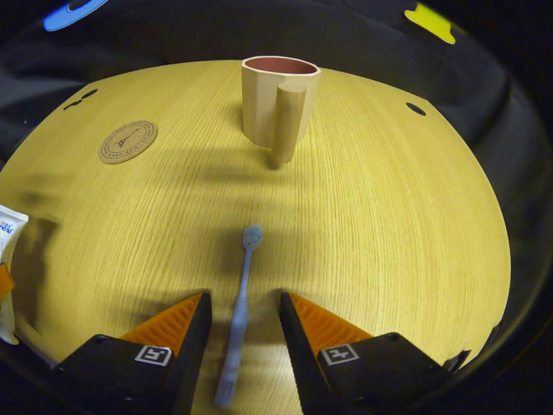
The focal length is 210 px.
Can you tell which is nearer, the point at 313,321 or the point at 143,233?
the point at 313,321

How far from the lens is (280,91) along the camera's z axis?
5.34 inches

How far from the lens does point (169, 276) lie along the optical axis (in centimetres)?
14.5

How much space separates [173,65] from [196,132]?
396mm

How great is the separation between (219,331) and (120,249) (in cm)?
12.0

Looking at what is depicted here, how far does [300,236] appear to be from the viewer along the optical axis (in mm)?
177

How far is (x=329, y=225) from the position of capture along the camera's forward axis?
0.185 metres

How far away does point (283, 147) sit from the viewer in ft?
0.599

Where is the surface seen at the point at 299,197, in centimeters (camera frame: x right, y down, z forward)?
(2.2, -1.0, 19.7)

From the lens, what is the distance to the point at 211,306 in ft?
0.439

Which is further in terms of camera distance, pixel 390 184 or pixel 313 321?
pixel 390 184

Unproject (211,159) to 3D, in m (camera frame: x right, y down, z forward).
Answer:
(-0.068, -0.058, 0.211)

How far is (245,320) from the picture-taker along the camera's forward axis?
13.2 centimetres

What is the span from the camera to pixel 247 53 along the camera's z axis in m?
0.386

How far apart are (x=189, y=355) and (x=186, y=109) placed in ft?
1.075

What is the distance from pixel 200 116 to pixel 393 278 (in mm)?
319

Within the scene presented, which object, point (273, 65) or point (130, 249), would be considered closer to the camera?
point (130, 249)
